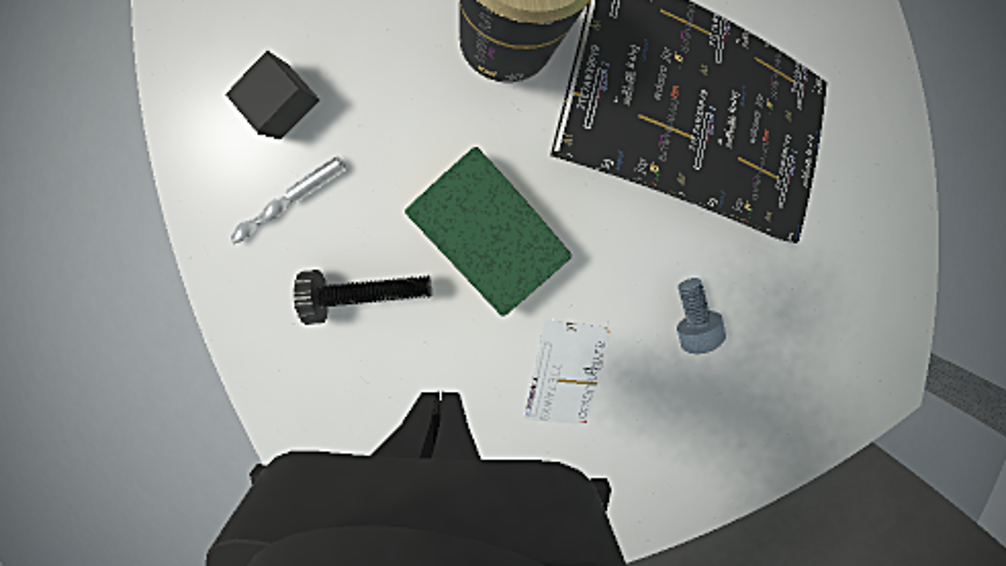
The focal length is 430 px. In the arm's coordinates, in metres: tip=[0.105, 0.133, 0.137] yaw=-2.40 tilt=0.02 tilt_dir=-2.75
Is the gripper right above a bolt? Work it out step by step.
Bolt: at (358, 293)
Where the gripper would land: (451, 301)
Error right in the image ≈ -0.062 m
Error up in the image ≈ 0.012 m
Image right, in the arm's axes = (cos(yaw), sin(yaw)) = (cos(-2.40), sin(-2.40)) = (-0.737, -0.675)
Image up, in the arm's axes = (-sin(yaw), cos(yaw)) = (0.675, -0.737)
Move = error right * image right + error up * image up = -0.062 * (-0.737, -0.675) + 0.012 * (0.675, -0.737) = (0.054, 0.033) m
Goal = tip + move = (0.105, 0.133) + (0.054, 0.033) = (0.159, 0.166) m
Length of the move = sqrt(0.054^2 + 0.033^2) = 0.063 m
Lined up (within 0.02 m)? 0.063 >= 0.02, so no
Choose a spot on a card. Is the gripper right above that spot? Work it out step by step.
Card: at (567, 372)
Where the gripper would land: (451, 301)
Error right in the image ≈ 0.091 m
Error up in the image ≈ -0.056 m
Image right, in the arm's axes = (cos(yaw), sin(yaw)) = (cos(-2.40), sin(-2.40)) = (-0.737, -0.675)
Image up, in the arm's axes = (-sin(yaw), cos(yaw)) = (0.675, -0.737)
Move = error right * image right + error up * image up = 0.091 * (-0.737, -0.675) + (-0.056) * (0.675, -0.737) = (-0.105, -0.020) m
Goal = tip + move = (0.105, 0.133) + (-0.105, -0.020) = (0.000, 0.113) m
Length of the move = sqrt((-0.105)^2 + (-0.020)^2) = 0.107 m
Lined up (within 0.02 m)? 0.107 >= 0.02, so no
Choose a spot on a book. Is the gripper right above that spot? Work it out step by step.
Book: at (692, 107)
Where the gripper would land: (451, 301)
Error right in the image ≈ 0.166 m
Error up in the image ≈ 0.150 m
Image right, in the arm's axes = (cos(yaw), sin(yaw)) = (cos(-2.40), sin(-2.40)) = (-0.737, -0.675)
Image up, in the arm's axes = (-sin(yaw), cos(yaw)) = (0.675, -0.737)
Move = error right * image right + error up * image up = 0.166 * (-0.737, -0.675) + 0.150 * (0.675, -0.737) = (-0.021, -0.223) m
Goal = tip + move = (0.105, 0.133) + (-0.021, -0.223) = (0.084, -0.090) m
Length of the move = sqrt((-0.021)^2 + (-0.223)^2) = 0.224 m
Lined up (within 0.02 m)? 0.224 >= 0.02, so no
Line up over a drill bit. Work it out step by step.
Drill bit: at (291, 197)
Where the gripper would land: (451, 301)
Error right in the image ≈ -0.115 m
Error up in the image ≈ 0.078 m
Image right, in the arm's axes = (cos(yaw), sin(yaw)) = (cos(-2.40), sin(-2.40)) = (-0.737, -0.675)
Image up, in the arm's axes = (-sin(yaw), cos(yaw)) = (0.675, -0.737)
Move = error right * image right + error up * image up = -0.115 * (-0.737, -0.675) + 0.078 * (0.675, -0.737) = (0.137, 0.020) m
Goal = tip + move = (0.105, 0.133) + (0.137, 0.020) = (0.242, 0.153) m
Length of the move = sqrt(0.137^2 + 0.020^2) = 0.138 m
Already lined up (within 0.02 m)? 0.138 >= 0.02, so no
